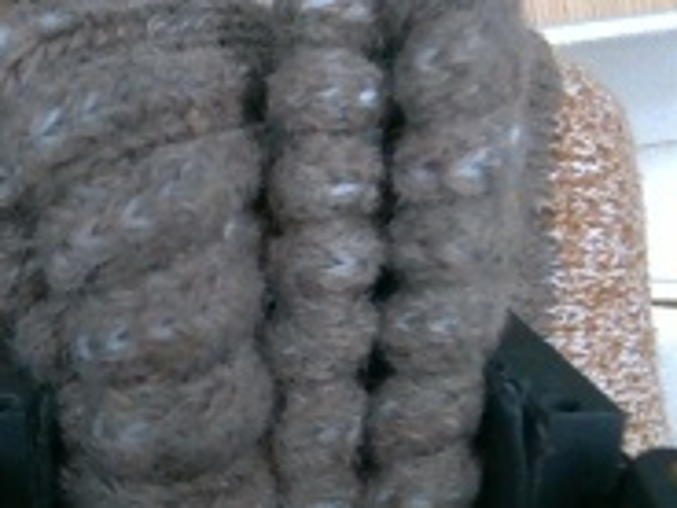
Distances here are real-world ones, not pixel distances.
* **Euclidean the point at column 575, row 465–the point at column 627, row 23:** 13.0 centimetres
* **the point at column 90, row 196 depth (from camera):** 6.6 centimetres
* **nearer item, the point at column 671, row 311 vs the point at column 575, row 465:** The point at column 575, row 465
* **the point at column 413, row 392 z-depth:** 8.0 centimetres
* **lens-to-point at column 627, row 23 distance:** 18.3 centimetres
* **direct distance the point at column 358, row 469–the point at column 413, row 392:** 0.9 centimetres
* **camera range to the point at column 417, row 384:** 8.0 centimetres
